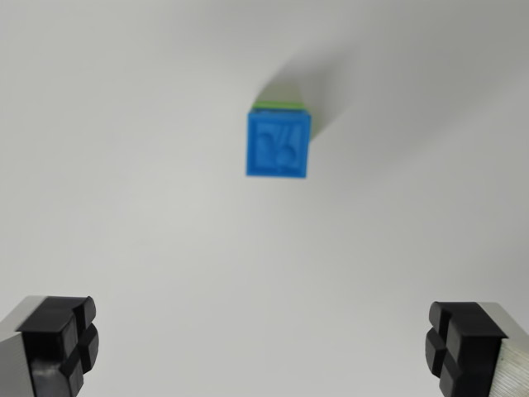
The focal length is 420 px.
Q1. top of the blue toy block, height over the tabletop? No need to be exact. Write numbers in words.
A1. ten centimetres

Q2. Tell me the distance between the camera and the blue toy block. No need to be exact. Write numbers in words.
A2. thirty-six centimetres

